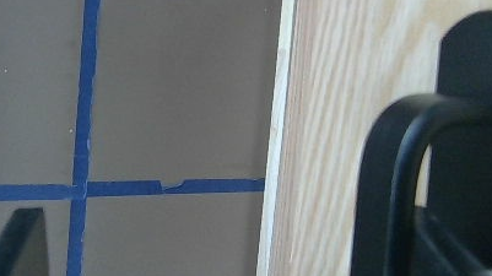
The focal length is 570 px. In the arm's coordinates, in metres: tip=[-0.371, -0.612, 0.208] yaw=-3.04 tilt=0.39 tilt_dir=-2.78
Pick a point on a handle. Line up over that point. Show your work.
Handle: pixel (388, 231)
Going straight down, the gripper lands at: (76, 113)
Error right in the picture ~ 0.029 m
Error up in the picture ~ 0.005 m, ignoring height (the point only appears below the landing spot because of the viewpoint)
Picture right, in the arm's axes = (cos(yaw), sin(yaw)) = (cos(-3.04), sin(-3.04)) = (-0.995, -0.101)
Picture up, in the arm's axes = (-sin(yaw), cos(yaw)) = (0.101, -0.995)
Move = error right * picture right + error up * picture up = 0.029 * (-0.995, -0.101) + 0.005 * (0.101, -0.995) = (-0.028, -0.008) m
Goal = tip + move = (-0.371, -0.612) + (-0.028, -0.008) = (-0.399, -0.620) m
Distance to move = sqrt((-0.028)**2 + (-0.008)**2) = 0.029 m
Lined up before the move (within 0.02 m)? 0.029 >= 0.02, so no
